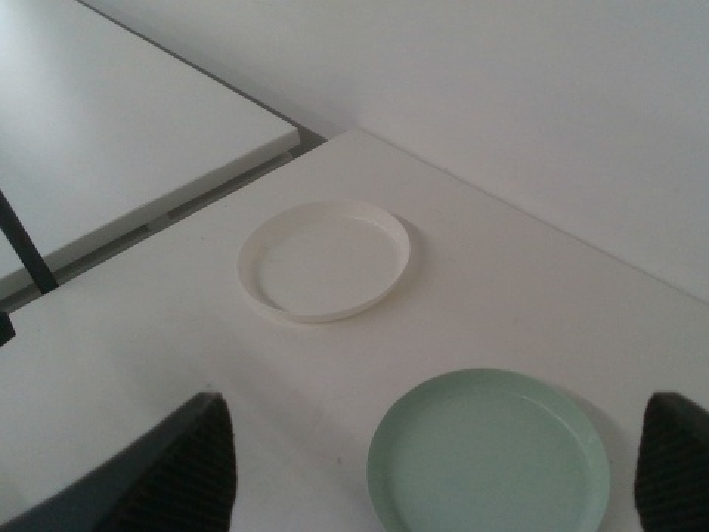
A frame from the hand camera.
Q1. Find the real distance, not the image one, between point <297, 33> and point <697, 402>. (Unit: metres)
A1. 0.682 m

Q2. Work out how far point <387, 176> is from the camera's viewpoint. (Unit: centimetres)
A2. Depth: 81.7 cm.

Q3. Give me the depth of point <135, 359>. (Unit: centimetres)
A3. Around 65.3 cm.

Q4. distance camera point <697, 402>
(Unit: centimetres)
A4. Somewhere near 54.4 cm.

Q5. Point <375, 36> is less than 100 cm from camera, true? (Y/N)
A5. Y

